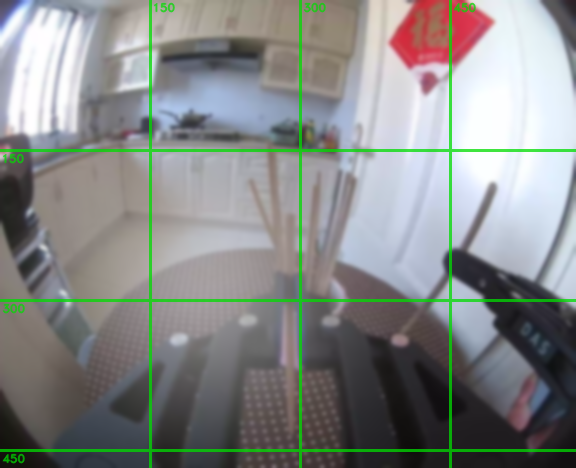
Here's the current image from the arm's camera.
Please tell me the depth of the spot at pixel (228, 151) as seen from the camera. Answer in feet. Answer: roughly 5.5ft
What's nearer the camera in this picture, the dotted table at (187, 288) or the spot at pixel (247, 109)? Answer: the dotted table at (187, 288)
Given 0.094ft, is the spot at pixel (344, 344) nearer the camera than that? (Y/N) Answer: N
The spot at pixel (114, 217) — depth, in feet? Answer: roughly 5.2ft
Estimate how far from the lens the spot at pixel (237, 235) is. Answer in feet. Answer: roughly 6.2ft
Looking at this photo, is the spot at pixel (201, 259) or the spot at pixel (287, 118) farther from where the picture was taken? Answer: the spot at pixel (287, 118)
